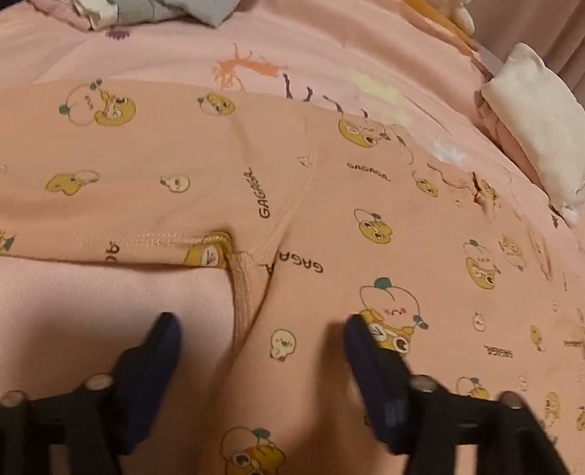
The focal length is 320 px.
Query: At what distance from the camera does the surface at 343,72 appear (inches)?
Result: approximately 12.2 in
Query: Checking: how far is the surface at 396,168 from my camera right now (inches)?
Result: approximately 9.2 in
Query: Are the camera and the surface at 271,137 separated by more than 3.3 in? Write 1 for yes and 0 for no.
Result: 1
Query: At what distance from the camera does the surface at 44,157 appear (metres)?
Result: approximately 0.119 m
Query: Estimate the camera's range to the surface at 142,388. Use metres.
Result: approximately 0.071 m
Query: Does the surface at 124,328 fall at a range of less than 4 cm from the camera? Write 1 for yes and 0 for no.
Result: 0
